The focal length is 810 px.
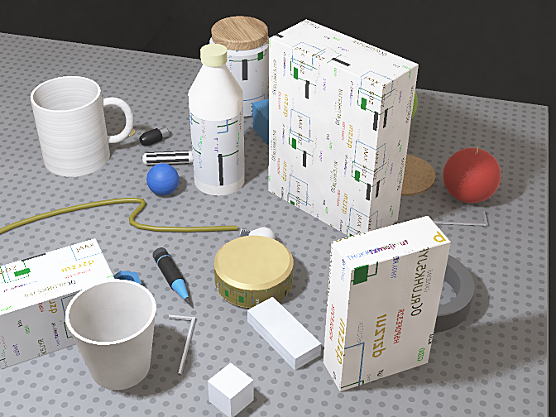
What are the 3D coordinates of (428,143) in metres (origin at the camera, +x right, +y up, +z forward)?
(0.204, 0.088, 1.096)

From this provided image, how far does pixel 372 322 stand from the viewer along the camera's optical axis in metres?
0.724

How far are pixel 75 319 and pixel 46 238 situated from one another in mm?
212

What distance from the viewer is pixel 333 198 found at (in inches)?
36.69

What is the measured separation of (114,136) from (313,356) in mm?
429

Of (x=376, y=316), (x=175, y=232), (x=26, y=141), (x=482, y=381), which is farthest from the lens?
(x=26, y=141)

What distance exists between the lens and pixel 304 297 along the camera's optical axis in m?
0.868

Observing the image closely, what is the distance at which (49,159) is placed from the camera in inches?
40.34

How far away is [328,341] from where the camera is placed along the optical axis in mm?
769

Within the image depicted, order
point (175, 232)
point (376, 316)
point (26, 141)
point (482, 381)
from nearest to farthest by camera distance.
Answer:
point (376, 316) < point (482, 381) < point (175, 232) < point (26, 141)

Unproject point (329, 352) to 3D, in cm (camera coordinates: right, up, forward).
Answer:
(4.9, -13.7, 77.2)

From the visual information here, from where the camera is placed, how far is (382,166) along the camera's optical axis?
2.873ft

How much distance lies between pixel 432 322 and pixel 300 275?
18.2 centimetres

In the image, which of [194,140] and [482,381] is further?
[194,140]

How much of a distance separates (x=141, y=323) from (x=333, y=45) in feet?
1.164

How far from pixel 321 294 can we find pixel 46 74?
0.616 m

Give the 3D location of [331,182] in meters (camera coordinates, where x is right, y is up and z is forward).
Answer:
(0.061, 0.030, 0.921)

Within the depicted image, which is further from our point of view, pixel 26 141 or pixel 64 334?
pixel 26 141

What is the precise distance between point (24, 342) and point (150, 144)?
37.8 centimetres

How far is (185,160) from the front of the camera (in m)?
1.044

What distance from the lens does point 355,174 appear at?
34.93 inches

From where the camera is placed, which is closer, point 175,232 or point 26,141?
point 175,232

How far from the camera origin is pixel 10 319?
756 mm
